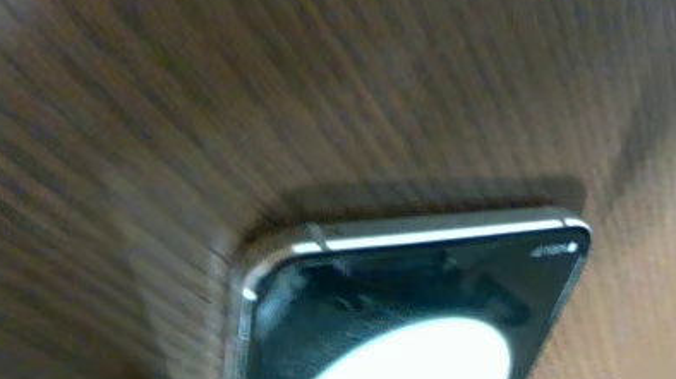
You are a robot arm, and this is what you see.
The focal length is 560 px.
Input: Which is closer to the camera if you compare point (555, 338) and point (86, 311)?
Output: Point (86, 311)
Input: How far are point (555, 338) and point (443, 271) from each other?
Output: About 2.4 inches
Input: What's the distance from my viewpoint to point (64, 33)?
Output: About 2.6 inches
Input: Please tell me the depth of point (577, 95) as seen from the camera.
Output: About 3.9 inches
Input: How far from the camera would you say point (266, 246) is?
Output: About 3.4 inches
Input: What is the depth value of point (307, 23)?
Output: About 3.0 inches
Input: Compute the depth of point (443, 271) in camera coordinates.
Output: About 3.9 inches
